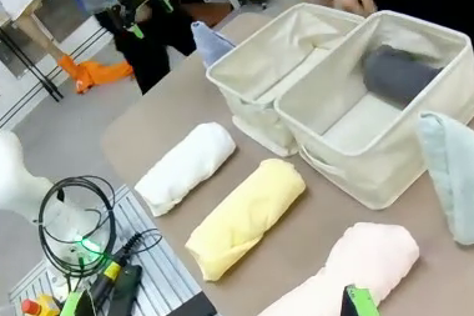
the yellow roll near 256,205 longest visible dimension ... 214 millimeters
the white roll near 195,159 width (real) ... 87 millimeters
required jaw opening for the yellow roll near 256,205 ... 85 millimeters
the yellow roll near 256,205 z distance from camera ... 712 millimeters
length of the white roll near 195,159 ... 209 millimeters
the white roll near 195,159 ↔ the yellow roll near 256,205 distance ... 207 millimeters
